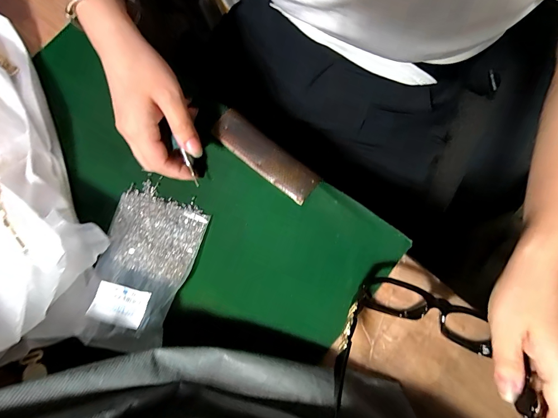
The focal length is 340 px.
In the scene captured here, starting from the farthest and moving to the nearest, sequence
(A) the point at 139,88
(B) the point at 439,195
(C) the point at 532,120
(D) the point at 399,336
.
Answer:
(C) the point at 532,120, (B) the point at 439,195, (D) the point at 399,336, (A) the point at 139,88

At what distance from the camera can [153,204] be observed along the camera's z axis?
0.328 m

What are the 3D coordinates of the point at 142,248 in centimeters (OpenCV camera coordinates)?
(-12.7, 3.6, 31.5)

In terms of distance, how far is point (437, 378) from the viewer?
0.299m

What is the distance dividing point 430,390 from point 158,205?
30.2 cm

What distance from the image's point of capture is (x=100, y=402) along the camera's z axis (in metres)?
0.225

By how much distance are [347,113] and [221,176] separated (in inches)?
7.30

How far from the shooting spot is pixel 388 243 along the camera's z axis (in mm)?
314

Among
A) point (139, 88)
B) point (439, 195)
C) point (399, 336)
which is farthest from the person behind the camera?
point (439, 195)

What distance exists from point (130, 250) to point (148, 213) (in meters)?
0.038

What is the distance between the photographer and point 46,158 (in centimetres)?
32.9

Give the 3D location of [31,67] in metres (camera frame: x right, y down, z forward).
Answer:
(-0.253, -0.145, 0.351)

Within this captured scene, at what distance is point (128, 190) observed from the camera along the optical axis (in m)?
0.332

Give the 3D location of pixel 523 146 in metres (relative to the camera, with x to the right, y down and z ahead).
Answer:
(0.769, -0.196, 1.046)

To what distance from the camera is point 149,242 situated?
0.317 m

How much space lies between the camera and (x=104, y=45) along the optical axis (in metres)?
0.273

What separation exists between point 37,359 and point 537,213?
0.443 metres

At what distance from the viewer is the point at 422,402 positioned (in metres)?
0.293

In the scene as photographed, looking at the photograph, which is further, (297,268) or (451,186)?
(451,186)

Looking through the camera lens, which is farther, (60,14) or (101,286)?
(60,14)

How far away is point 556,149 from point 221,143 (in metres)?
0.294

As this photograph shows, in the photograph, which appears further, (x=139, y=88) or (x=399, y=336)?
(x=399, y=336)

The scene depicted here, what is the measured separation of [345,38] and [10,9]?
36.4 cm
